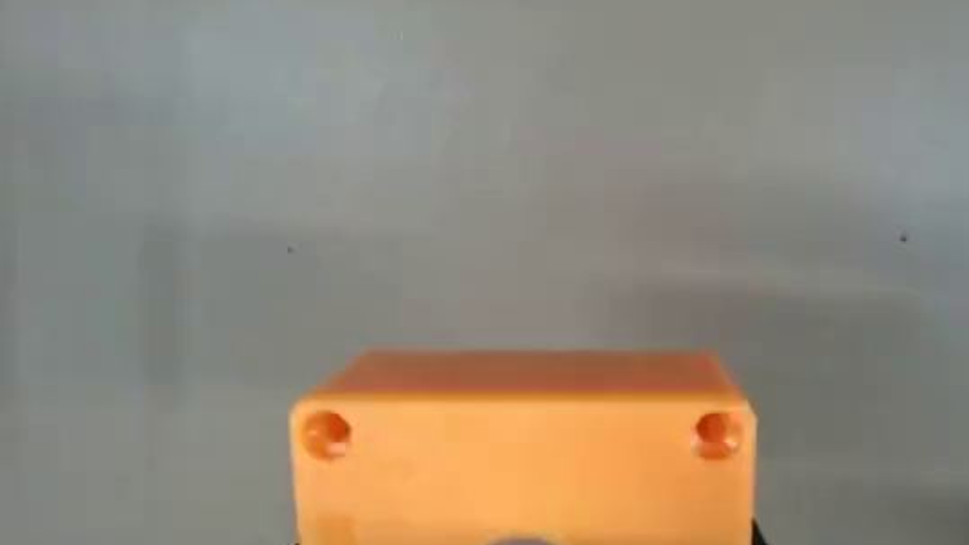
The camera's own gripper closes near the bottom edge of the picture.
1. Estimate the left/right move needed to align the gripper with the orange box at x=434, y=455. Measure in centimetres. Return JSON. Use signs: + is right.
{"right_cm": -1.5}
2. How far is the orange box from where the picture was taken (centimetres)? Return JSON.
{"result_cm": 11.5}
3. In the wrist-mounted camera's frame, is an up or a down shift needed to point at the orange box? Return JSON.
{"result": "up"}
